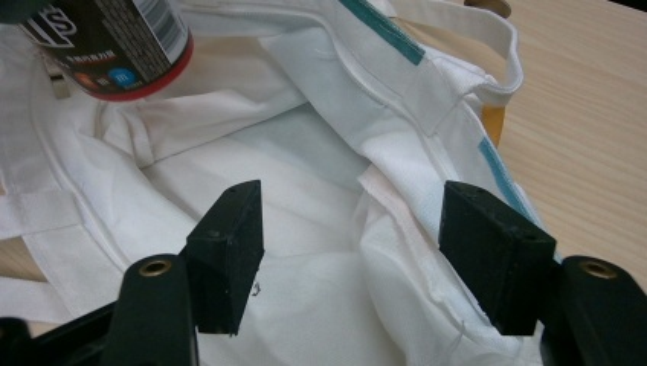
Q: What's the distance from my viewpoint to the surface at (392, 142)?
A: 18.0 centimetres
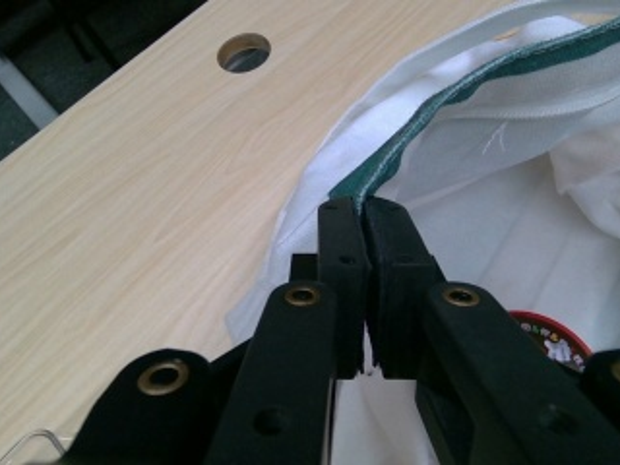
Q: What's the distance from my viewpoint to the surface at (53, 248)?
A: 32.5 centimetres
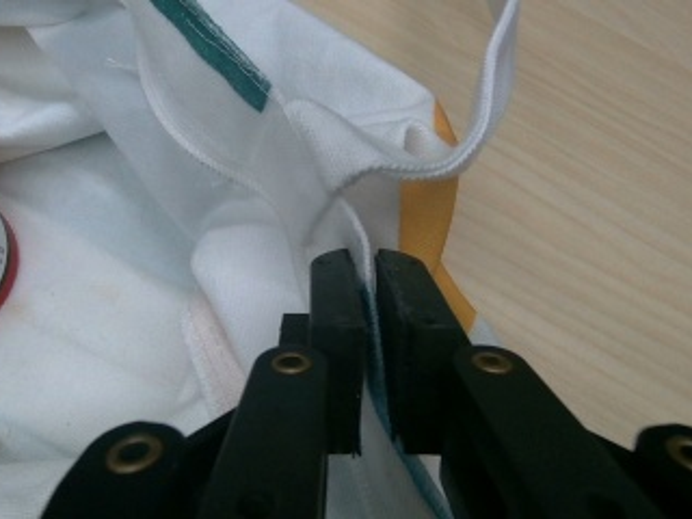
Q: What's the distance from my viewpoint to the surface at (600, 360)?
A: 20.0 centimetres
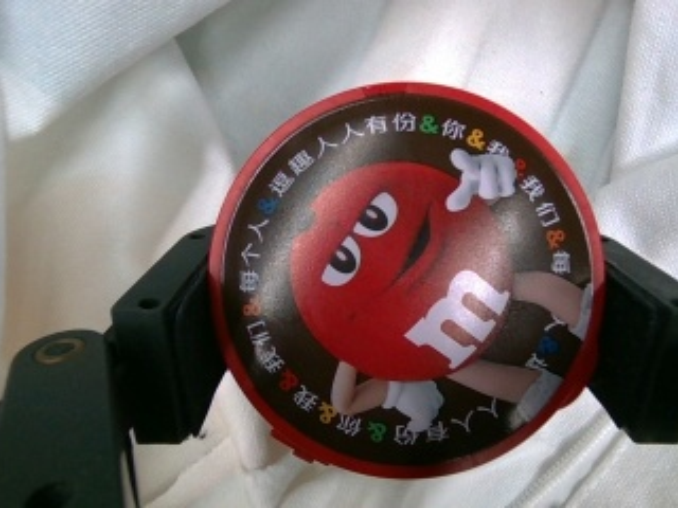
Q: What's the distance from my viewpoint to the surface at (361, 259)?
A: 6.7 centimetres
